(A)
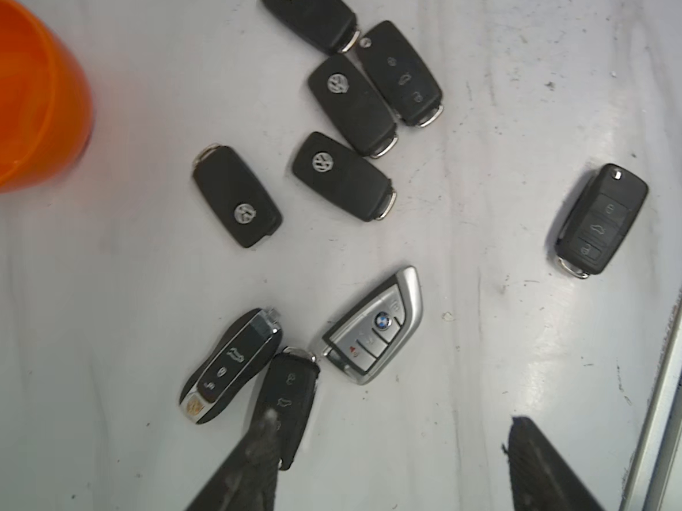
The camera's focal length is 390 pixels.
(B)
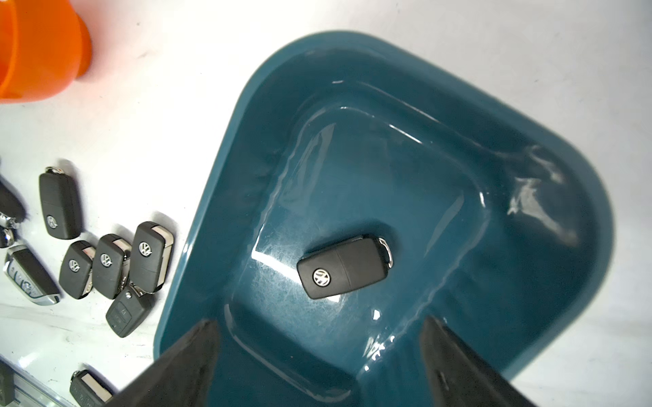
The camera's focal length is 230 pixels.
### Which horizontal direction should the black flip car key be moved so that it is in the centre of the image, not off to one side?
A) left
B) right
B) right

